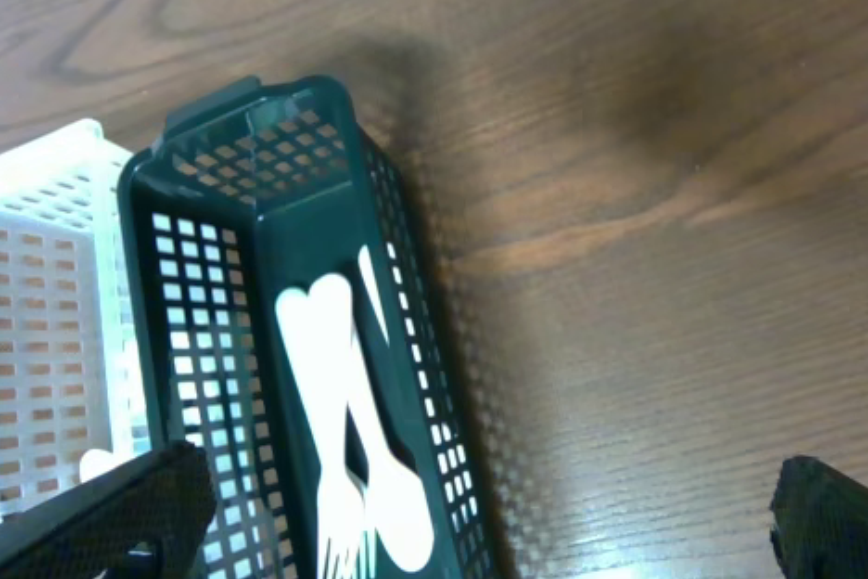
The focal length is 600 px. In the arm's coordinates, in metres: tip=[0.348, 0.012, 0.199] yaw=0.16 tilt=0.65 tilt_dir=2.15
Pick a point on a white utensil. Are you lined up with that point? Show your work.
White utensil: pixel (314, 314)
Going straight down, the gripper lands at: (616, 412)
Error right in the picture ≈ -0.157 m
Error up in the picture ≈ 0.049 m
Picture right, in the arm's axes = (cos(yaw), sin(yaw)) = (cos(0.16), sin(0.16)) = (0.987, 0.159)
Picture up, in the arm's axes = (-sin(yaw), cos(yaw)) = (-0.159, 0.987)
Move = error right × picture right + error up × picture up = -0.157 × (0.987, 0.159) + 0.049 × (-0.159, 0.987) = (-0.163, 0.023) m
Goal = tip + move = (0.348, 0.012) + (-0.163, 0.023) = (0.185, 0.035) m
Distance to move = √((-0.163)² + 0.023²) = 0.165 m
Lined up (within 0.02 m)? 0.165 ≥ 0.02, so no
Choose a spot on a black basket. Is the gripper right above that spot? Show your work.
Black basket: pixel (260, 193)
Going straight down, the gripper lands at: (616, 412)
Error right in the picture ≈ -0.187 m
Error up in the picture ≈ 0.114 m
Picture right, in the arm's axes = (cos(yaw), sin(yaw)) = (cos(0.16), sin(0.16)) = (0.987, 0.159)
Picture up, in the arm's axes = (-sin(yaw), cos(yaw)) = (-0.159, 0.987)
Move = error right × picture right + error up × picture up = -0.187 × (0.987, 0.159) + 0.114 × (-0.159, 0.987) = (-0.203, 0.083) m
Goal = tip + move = (0.348, 0.012) + (-0.203, 0.083) = (0.145, 0.095) m
Distance to move = √((-0.203)² + 0.083²) = 0.219 m
Lined up (within 0.02 m)? 0.219 ≥ 0.02, so no
